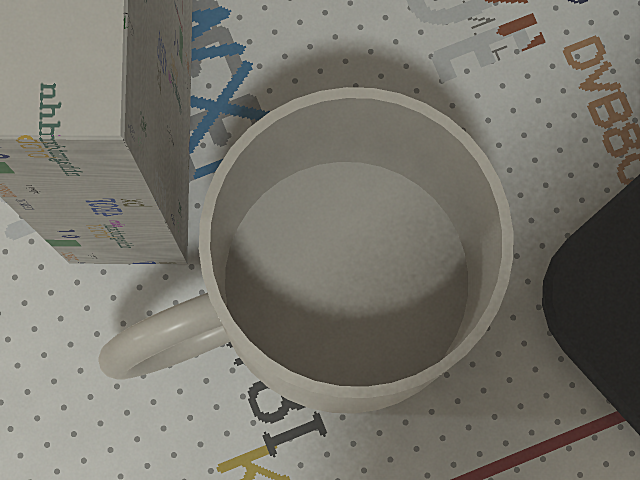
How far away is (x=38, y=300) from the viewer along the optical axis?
0.485 meters

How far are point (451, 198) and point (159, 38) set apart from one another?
4.72 inches

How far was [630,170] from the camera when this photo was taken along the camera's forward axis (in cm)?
49.4

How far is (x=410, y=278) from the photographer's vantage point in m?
0.484

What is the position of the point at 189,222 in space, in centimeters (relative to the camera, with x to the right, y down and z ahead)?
(-4.2, -0.6, 49.0)

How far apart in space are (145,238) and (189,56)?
80 mm

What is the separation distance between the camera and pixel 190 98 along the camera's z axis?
1.624 feet

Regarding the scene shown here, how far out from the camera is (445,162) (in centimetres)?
43.8

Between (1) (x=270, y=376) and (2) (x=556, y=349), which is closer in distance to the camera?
(1) (x=270, y=376)

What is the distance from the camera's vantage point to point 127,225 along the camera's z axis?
414 mm

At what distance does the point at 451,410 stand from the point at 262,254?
78 mm

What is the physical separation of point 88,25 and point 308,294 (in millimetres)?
185

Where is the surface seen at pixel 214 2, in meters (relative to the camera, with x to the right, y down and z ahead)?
(-0.035, -0.079, 0.502)

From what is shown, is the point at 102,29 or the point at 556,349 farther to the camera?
the point at 556,349

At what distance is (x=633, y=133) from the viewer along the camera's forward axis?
0.496 metres

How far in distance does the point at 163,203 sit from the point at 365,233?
0.336 ft

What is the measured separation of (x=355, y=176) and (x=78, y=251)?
9.3 cm

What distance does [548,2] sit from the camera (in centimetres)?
50.3

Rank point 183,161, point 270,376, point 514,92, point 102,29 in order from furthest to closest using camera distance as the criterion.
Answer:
point 514,92, point 183,161, point 270,376, point 102,29

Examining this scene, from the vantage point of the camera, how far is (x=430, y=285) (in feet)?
1.586

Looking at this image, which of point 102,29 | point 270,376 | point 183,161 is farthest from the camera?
point 183,161

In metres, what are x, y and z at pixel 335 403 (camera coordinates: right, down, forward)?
(0.004, 0.046, 0.426)
